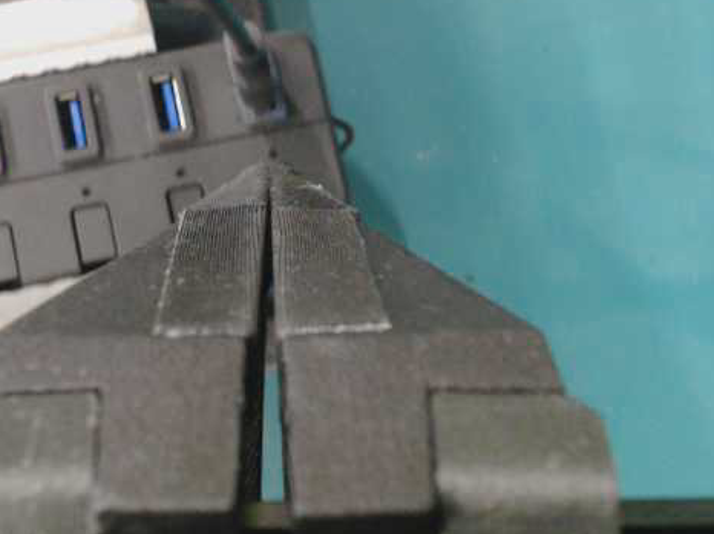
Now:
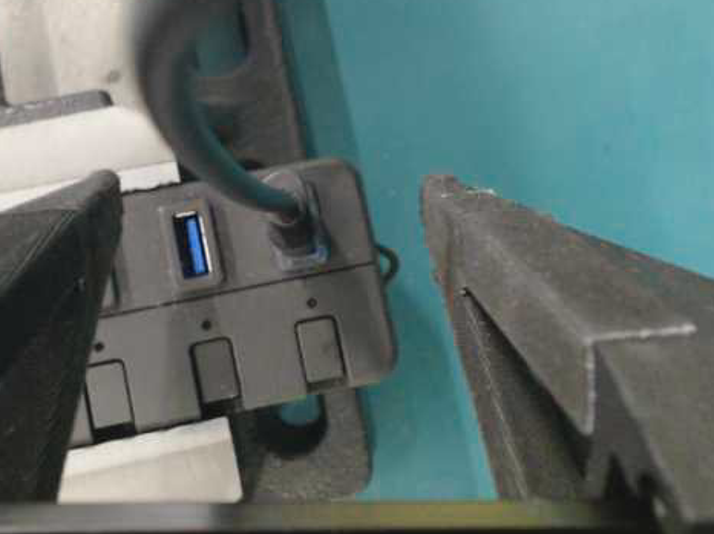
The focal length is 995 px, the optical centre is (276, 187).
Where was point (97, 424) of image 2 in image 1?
[85, 257]
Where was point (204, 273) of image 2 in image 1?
[178, 129]
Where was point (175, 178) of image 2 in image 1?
[152, 48]
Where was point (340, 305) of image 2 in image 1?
[298, 157]
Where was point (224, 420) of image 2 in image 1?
hidden
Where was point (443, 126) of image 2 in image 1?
[397, 30]
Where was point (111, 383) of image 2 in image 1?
[96, 223]
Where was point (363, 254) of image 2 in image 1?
[318, 112]
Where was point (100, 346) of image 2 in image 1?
[87, 192]
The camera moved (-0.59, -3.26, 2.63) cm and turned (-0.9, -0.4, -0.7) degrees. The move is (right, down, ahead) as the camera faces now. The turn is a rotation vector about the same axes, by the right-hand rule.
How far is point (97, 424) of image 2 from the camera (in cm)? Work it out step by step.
In image 1: (85, 257)
Lens distortion: small
With the camera's turn undone = (85, 257) rotated by (0.9, 0.4, 0.7) degrees = (92, 239)
Disparity in y = 239 - 424 = -185 px
Pixels from centre = 239 - 187 = 52 px
Depth = (focal length * move down - pixels from centre * move ahead) / disparity = (995 * (-3.26) - 52 * 2.63) / (-185) = (-3243.7 - 136.76) / (-185) = -3380.46 / (-185) = 18.3 cm
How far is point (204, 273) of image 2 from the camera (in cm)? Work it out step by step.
In image 1: (178, 129)
Lens distortion: small
With the camera's turn undone = (178, 129) rotated by (0.9, 0.4, 0.7) degrees = (186, 112)
Disparity in y = 112 - 273 = -161 px
Pixels from centre = 112 - 187 = -75 px
Depth = (focal length * move down - pixels from centre * move ahead) / disparity = (995 * (-3.26) - (-75) * 2.63) / (-161) = (-3243.7 - (-197.25)) / (-161) = -3046.45 / (-161) = 18.9 cm
